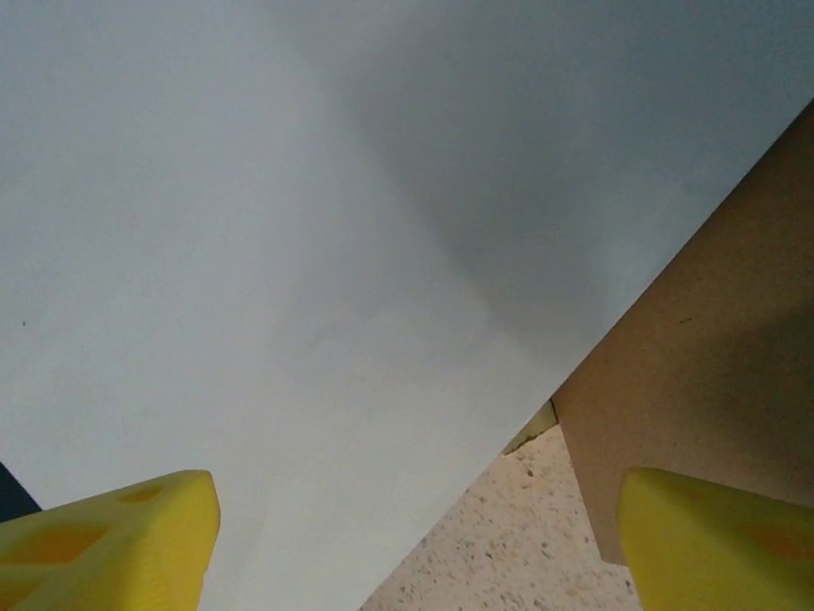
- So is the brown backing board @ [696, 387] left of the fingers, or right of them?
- right
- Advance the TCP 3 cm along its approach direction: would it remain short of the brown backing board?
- no
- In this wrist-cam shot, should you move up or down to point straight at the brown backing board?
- up
